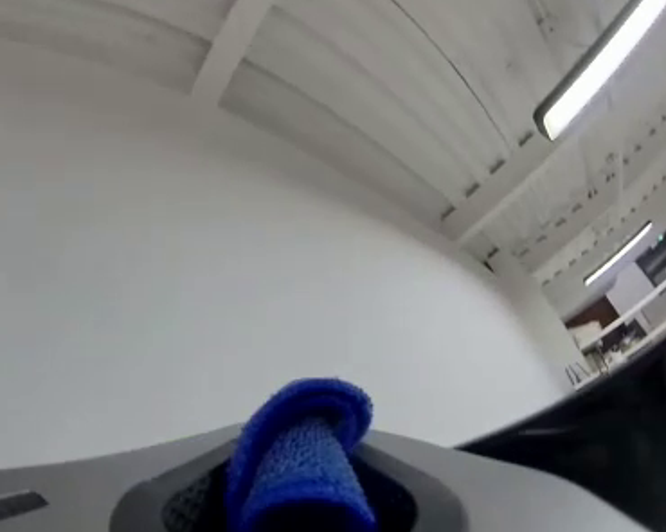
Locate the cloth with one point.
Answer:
[299,489]

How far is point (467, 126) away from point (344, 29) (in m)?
0.88

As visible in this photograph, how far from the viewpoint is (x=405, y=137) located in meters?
1.37

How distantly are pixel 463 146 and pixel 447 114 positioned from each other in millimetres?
271

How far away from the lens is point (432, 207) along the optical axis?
6.112ft

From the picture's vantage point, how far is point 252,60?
2.937ft

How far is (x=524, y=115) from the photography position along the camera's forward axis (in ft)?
4.63

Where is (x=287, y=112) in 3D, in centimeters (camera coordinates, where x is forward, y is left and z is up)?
(110.8, 18.9, 68.4)

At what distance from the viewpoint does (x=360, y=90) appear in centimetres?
112.0

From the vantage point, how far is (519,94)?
1.29 metres

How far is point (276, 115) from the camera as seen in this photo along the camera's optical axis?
1.11 metres

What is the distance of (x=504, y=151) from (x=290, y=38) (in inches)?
58.13

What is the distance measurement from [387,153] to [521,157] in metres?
1.01

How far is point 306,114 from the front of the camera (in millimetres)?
1142

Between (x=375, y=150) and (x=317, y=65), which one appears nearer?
(x=317, y=65)

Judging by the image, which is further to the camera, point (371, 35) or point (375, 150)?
point (375, 150)

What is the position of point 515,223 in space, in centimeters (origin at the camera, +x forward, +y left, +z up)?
(225.4, -164.9, 38.8)
